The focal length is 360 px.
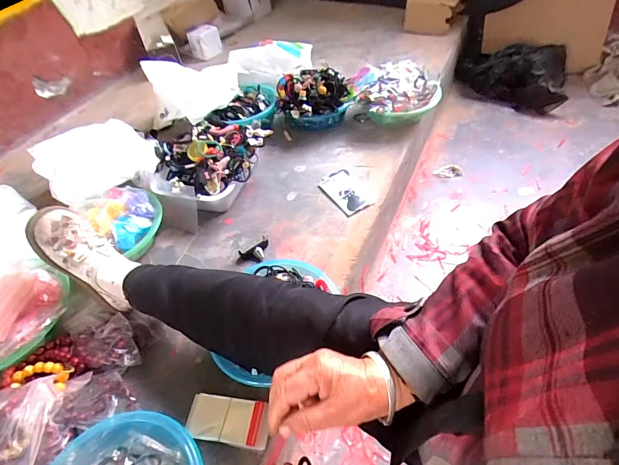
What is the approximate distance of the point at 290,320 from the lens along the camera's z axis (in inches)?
17.67

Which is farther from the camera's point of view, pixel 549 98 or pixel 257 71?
pixel 549 98

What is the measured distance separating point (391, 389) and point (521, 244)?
0.596 ft

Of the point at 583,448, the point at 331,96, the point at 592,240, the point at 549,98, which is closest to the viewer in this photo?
the point at 583,448

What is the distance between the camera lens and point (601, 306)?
0.561 ft

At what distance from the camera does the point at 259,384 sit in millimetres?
531

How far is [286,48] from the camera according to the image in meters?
1.241

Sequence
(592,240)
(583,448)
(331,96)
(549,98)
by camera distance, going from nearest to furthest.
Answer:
(583,448) → (592,240) → (331,96) → (549,98)

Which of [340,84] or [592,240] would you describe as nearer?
[592,240]

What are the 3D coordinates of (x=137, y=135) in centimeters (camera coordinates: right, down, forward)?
(-50.8, -28.5, 106.9)

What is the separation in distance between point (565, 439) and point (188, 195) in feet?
2.549

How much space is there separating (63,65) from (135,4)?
1.500 ft

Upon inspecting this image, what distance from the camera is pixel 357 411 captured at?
320 millimetres

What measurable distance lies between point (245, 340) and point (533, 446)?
39.4cm

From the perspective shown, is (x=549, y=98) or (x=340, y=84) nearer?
(x=340, y=84)

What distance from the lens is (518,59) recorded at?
53.38 inches

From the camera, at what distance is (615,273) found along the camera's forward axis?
0.169 metres

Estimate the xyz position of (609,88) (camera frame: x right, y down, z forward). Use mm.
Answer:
(1097, -526, 1326)

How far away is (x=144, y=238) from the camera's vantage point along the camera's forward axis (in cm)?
77.7

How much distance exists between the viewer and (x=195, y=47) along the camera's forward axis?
1.585m

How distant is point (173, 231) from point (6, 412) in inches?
17.47

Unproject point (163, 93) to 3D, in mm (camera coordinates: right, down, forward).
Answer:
(-440, -418, 1093)

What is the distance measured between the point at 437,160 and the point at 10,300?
1169mm
